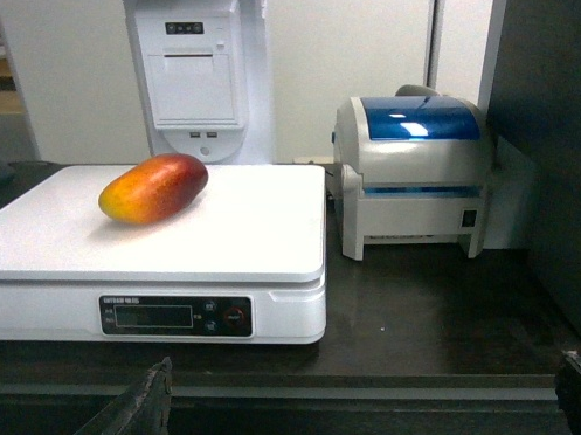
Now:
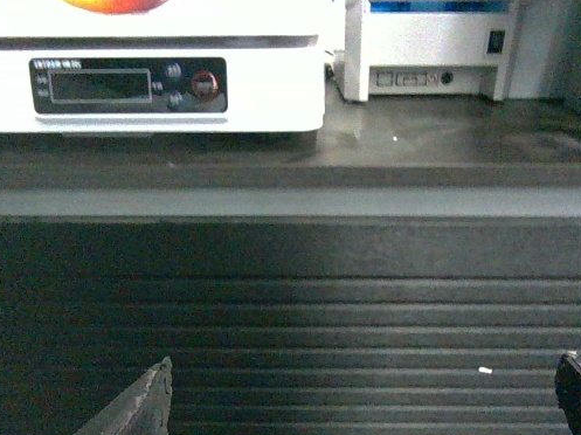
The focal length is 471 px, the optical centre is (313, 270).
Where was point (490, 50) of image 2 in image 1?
[464, 225]
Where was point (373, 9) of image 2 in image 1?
[366, 195]
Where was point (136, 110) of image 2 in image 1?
[180, 333]
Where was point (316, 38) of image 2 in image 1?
[319, 280]
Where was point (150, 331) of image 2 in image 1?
out of view
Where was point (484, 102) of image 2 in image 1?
[461, 256]
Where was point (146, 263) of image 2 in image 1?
[185, 433]
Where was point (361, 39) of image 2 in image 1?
[357, 216]
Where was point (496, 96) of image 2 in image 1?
[470, 255]
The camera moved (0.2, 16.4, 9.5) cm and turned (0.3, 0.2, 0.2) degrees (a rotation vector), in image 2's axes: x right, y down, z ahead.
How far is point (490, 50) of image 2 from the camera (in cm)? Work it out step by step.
Same point in image 1: (464, 225)
Lens distortion: small
With the camera's turn undone = (464, 225) rotated by (-0.3, -0.2, -0.2) degrees = (462, 227)
Parallax in y = 227 − 50 = 177 px
Pixels from centre = 227 − 270 = -43 px
Depth = (focal length × move down − pixels from centre × move ahead) / parallax = (471 × 16.4 − (-43) × 9.5) / 177 = (7724.4 − (-408.5)) / 177 = 8132.9 / 177 = 45.9 cm
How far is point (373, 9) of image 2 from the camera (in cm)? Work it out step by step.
Same point in image 1: (366, 195)
Lens distortion: small
With the camera's turn undone = (366, 195) rotated by (-0.3, -0.2, -0.2) degrees = (364, 197)
Parallax in y = 197 − 9 = 188 px
Pixels from centre = 197 − 270 = -73 px
Depth = (focal length × move down − pixels from centre × move ahead) / parallax = (471 × 16.4 − (-73) × 9.5) / 188 = (7724.4 − (-693.5)) / 188 = 8417.9 / 188 = 44.8 cm
